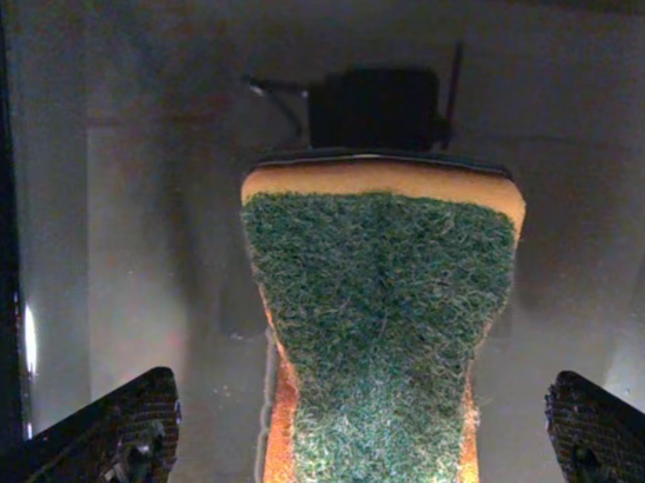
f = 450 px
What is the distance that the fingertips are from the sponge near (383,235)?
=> 1.4 in from the fingertips.
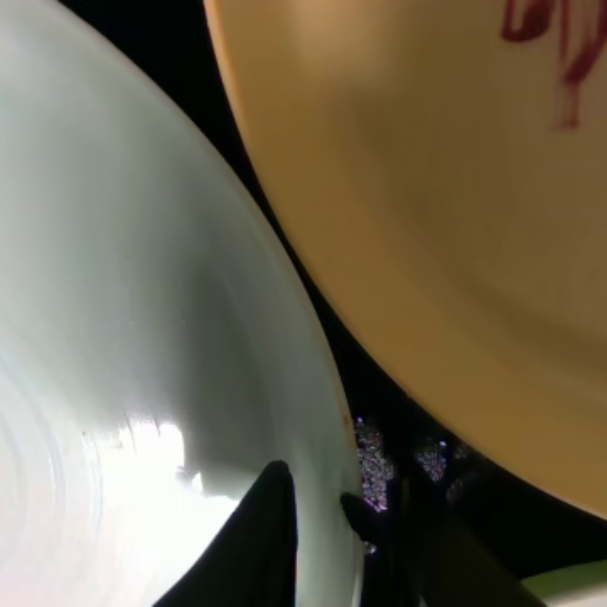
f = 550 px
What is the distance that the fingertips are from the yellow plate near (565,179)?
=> 2.7 in from the fingertips.
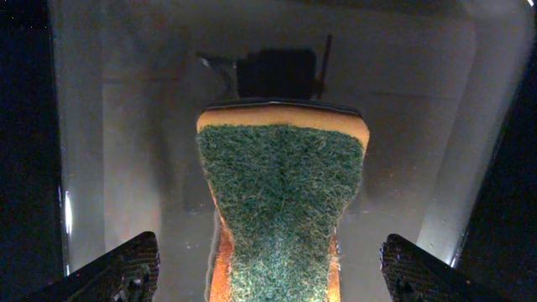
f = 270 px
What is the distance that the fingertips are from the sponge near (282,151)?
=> 1.5 in from the fingertips.
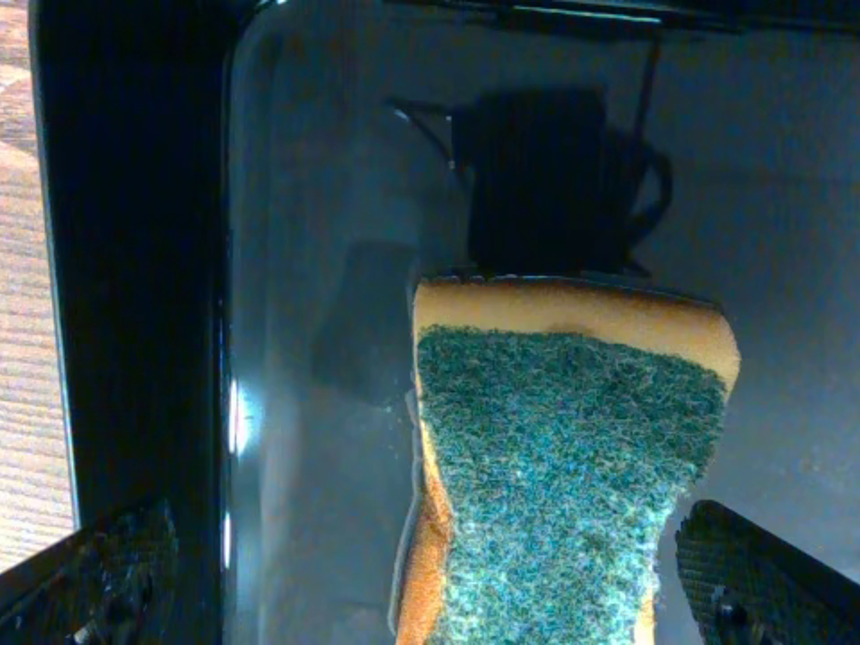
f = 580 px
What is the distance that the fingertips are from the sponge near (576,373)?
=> 1.4 in from the fingertips.
